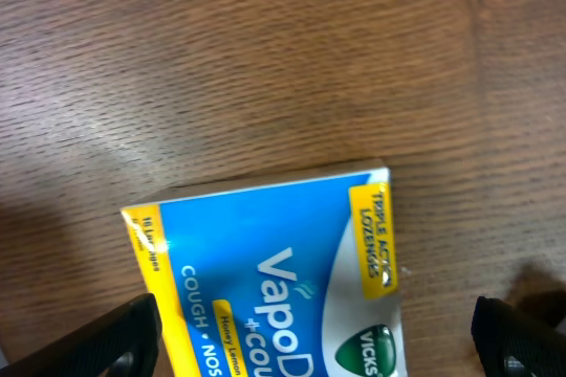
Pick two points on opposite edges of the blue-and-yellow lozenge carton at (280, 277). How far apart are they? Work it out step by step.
True size ≈ 7.6 cm
Endpoints: (148, 288), (396, 268)
Size in pixels = √((396 − 148)² + (288 − 268)²) = 249 px
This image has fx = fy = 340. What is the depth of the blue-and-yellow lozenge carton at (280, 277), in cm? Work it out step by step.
Depth = focal length × true size / size in pixels = 340 × 7.6 / 249 = 10.4 cm
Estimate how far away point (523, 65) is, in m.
0.11
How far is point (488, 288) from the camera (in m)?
0.13
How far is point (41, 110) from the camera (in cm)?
12.3
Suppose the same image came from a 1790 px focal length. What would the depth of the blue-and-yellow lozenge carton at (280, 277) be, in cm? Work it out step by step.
Depth = focal length × true size / size in pixels = 1790 × 7.6 / 249 = 54.6 cm
